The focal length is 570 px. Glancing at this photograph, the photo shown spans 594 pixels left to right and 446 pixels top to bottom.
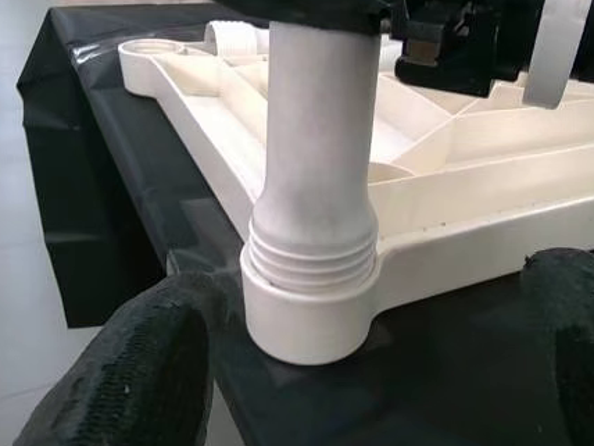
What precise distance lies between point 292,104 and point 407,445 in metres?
0.128

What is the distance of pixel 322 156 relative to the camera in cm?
18.7

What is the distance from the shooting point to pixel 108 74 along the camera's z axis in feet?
1.574

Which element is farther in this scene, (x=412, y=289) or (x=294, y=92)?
(x=412, y=289)

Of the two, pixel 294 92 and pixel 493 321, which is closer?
pixel 294 92

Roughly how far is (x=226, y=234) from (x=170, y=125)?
0.463 ft

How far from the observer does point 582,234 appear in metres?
0.283

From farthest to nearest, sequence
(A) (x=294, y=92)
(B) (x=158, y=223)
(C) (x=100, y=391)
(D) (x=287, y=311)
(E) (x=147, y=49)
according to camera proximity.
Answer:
1. (E) (x=147, y=49)
2. (B) (x=158, y=223)
3. (D) (x=287, y=311)
4. (A) (x=294, y=92)
5. (C) (x=100, y=391)

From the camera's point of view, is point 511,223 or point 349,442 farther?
point 511,223

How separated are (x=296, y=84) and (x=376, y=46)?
0.027 metres

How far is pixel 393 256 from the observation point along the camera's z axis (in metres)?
0.239

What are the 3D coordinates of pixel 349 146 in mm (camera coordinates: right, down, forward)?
(18, -26, 188)

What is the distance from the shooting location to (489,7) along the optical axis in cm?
12.5

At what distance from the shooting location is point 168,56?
433 millimetres

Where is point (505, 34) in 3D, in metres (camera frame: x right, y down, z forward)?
(0.049, -0.045, 0.128)

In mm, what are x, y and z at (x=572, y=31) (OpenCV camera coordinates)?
(62, -43, 120)

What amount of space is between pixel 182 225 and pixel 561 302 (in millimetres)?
252

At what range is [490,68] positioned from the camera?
134mm

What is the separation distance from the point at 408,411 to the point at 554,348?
0.463 feet

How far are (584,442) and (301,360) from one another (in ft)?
0.524

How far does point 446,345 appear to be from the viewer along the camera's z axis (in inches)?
9.48

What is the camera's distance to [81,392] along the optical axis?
67 mm

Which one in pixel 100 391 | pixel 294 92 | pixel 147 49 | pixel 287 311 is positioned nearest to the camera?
pixel 100 391
